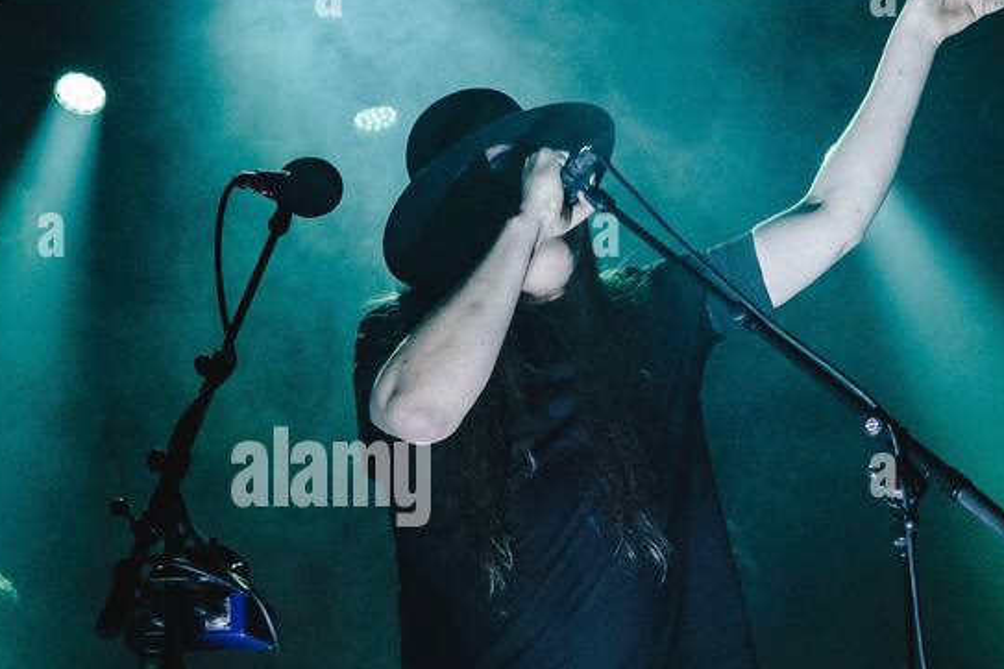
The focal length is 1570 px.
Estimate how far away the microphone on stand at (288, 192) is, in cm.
289.5
